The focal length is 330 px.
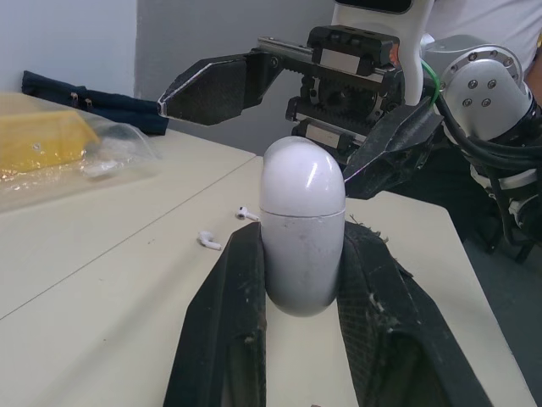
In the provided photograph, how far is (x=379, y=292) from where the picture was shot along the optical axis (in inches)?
2.50

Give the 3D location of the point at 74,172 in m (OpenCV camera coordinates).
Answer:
(-0.259, -0.042, 0.433)

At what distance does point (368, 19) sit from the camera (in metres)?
0.148

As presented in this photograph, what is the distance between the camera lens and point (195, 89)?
0.124 m

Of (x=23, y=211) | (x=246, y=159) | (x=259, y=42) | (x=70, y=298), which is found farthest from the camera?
(x=246, y=159)

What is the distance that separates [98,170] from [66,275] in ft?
0.718

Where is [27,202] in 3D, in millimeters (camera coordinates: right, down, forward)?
(-263, -2, 352)

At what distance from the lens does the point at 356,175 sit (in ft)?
0.314

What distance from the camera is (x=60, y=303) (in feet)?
0.796

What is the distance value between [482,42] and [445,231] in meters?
0.368

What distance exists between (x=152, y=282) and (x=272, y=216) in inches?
9.43

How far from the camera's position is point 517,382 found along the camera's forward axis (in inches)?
10.42

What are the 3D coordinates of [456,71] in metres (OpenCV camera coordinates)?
(0.123, -0.088, 0.216)

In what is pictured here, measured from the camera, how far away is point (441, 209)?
2.067 feet

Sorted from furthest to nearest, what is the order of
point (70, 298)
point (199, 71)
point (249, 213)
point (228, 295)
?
point (249, 213) → point (70, 298) → point (199, 71) → point (228, 295)

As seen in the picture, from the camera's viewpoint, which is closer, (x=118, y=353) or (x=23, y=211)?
(x=118, y=353)

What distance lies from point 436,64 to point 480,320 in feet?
0.844

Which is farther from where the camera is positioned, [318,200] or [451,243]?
[451,243]

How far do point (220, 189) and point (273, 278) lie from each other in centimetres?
41.8

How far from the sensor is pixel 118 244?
12.74 inches

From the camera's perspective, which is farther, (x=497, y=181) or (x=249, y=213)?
(x=249, y=213)

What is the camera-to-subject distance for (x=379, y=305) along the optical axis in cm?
6.2

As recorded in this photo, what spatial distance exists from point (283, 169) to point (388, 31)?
109 millimetres
